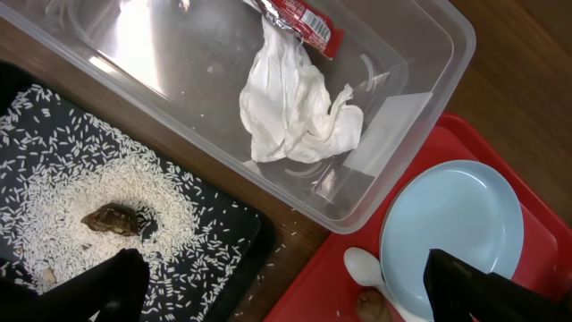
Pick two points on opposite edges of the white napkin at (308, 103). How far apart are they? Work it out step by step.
Real size ≈ 11.7 cm
Edges: (245, 85), (363, 119)
Apparent size = √((363 - 245)² + (119 - 85)²) = 123 px
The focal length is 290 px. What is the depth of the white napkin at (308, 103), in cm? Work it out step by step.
Depth = focal length × real size / apparent size = 290 × 11.7 / 123 = 27.6 cm
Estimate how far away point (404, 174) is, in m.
0.33
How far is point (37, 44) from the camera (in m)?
0.25
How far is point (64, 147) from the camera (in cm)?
25.8
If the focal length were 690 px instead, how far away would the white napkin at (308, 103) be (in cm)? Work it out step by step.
Depth = focal length × real size / apparent size = 690 × 11.7 / 123 = 65.6 cm
